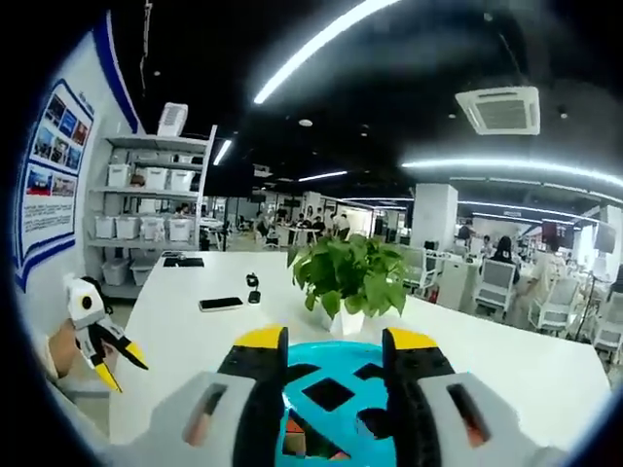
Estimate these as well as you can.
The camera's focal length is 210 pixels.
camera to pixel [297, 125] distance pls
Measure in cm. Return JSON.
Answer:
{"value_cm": 324.6}
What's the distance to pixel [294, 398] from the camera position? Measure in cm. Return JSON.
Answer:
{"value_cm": 13.1}
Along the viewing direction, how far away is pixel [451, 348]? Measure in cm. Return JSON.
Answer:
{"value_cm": 48.6}
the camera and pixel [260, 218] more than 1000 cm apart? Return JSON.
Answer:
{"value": false}
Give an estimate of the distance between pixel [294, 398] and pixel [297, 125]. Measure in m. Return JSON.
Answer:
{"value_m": 3.811}
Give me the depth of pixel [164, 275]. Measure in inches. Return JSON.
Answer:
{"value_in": 30.1}
